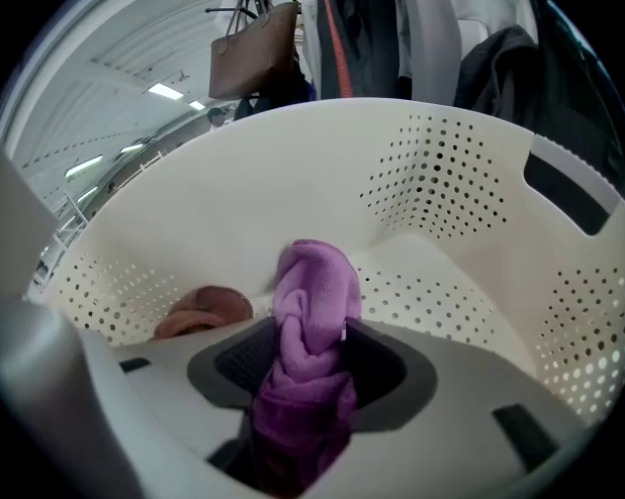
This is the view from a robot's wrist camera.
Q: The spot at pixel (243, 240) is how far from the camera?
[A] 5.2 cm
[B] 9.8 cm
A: B
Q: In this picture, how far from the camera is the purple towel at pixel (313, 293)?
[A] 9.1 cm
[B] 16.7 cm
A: A
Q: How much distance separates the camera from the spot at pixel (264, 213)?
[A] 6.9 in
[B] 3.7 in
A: B
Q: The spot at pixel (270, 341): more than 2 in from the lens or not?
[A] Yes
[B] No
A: A
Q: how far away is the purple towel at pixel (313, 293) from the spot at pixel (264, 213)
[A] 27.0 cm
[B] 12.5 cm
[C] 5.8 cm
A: C
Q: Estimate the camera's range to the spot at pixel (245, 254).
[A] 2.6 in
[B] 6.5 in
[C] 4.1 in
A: C
